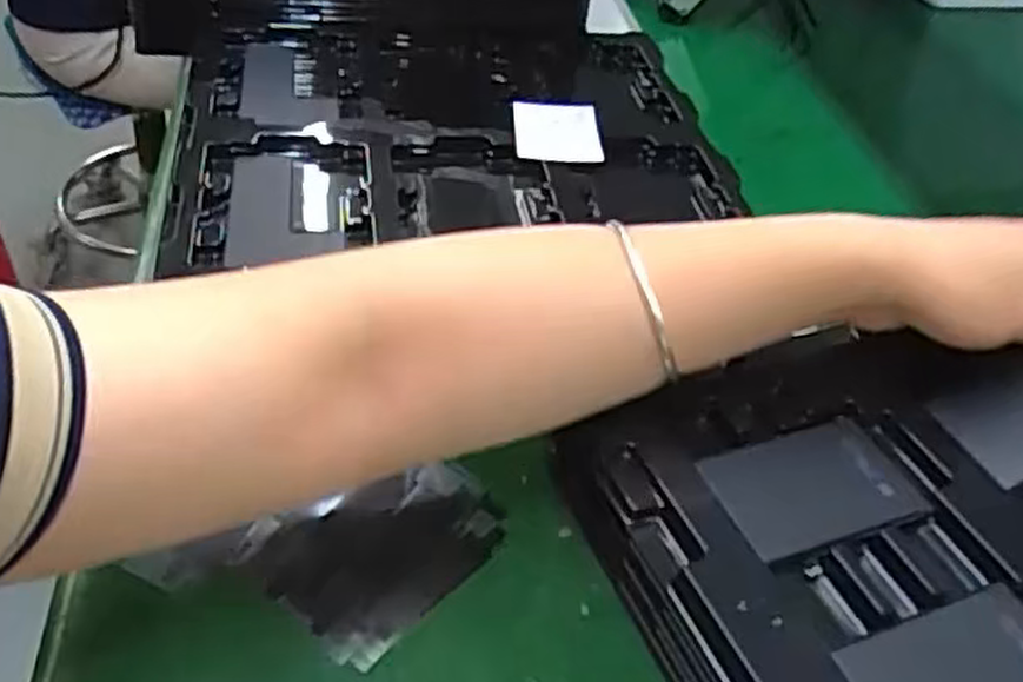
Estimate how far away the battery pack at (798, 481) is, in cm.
36.1
